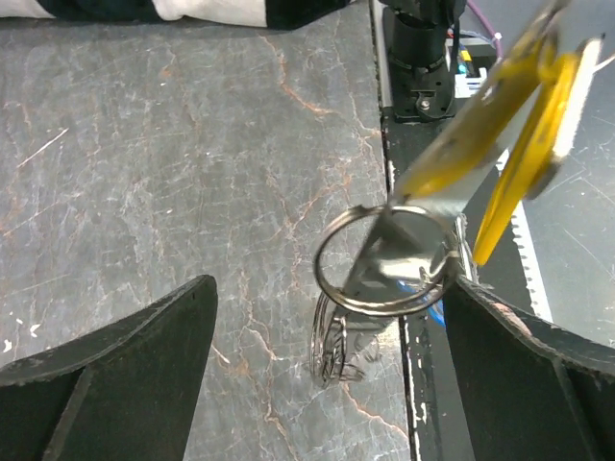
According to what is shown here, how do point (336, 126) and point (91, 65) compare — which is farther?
point (91, 65)

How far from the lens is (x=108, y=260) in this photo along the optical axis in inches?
16.34

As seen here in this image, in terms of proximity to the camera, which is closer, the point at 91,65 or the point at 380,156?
the point at 380,156

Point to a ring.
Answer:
(331, 288)

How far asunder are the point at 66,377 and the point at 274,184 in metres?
0.38

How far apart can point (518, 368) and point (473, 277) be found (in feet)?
0.98

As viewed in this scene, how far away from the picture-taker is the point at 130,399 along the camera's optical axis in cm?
8.9

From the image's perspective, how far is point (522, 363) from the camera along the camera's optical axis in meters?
0.09

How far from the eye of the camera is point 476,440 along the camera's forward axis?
0.373 ft

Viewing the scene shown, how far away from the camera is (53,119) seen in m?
0.51

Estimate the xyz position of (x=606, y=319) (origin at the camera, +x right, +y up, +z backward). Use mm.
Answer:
(256, -76, -337)

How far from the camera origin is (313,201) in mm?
424

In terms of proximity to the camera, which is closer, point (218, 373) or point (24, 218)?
point (218, 373)

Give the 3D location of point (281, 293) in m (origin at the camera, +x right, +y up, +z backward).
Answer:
(-0.024, -0.057, -0.381)

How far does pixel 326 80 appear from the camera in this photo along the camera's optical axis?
505mm

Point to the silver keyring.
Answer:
(371, 307)

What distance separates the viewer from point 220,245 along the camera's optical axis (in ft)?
1.35

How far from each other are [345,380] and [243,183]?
224 millimetres

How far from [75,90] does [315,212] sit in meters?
0.36
